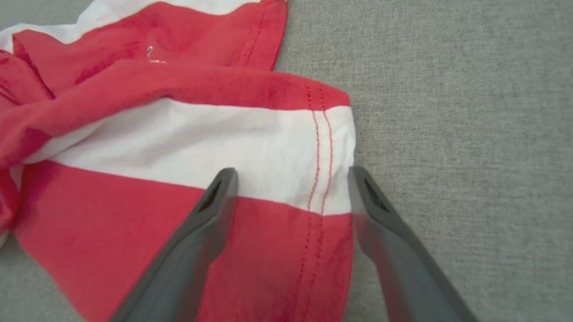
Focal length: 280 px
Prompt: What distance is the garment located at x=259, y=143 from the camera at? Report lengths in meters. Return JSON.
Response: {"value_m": 0.115}

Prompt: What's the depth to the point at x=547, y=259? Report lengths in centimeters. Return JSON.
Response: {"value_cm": 9.7}

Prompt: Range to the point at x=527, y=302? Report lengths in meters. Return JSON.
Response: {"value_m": 0.095}

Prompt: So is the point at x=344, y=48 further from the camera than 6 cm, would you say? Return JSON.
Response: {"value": true}

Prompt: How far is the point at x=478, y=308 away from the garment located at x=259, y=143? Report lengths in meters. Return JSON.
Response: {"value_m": 0.099}

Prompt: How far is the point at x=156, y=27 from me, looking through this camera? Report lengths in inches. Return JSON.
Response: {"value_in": 6.5}

